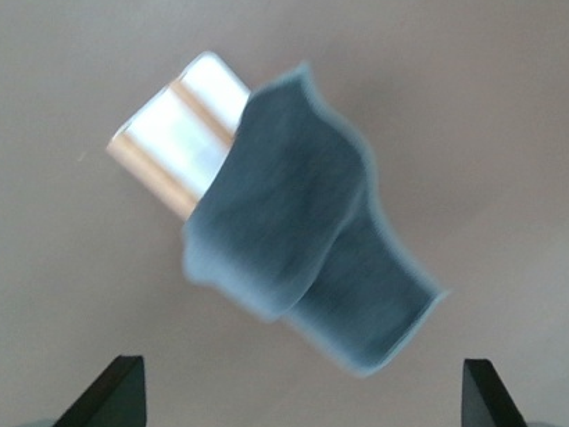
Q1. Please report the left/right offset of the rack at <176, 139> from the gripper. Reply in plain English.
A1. 4.9 inches to the left, roughly.

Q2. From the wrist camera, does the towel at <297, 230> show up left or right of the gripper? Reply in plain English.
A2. Looks like left.

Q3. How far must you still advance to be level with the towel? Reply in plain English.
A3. The towel is 7.6 inches ahead.

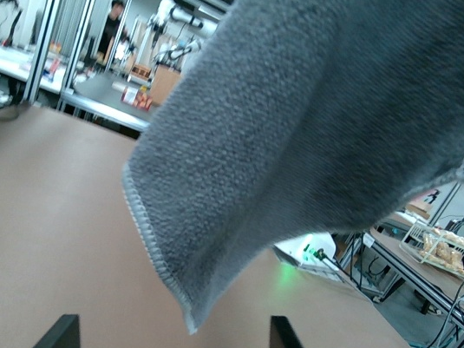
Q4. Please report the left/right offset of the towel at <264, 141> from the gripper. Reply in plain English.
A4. 1.4 inches to the right, roughly.

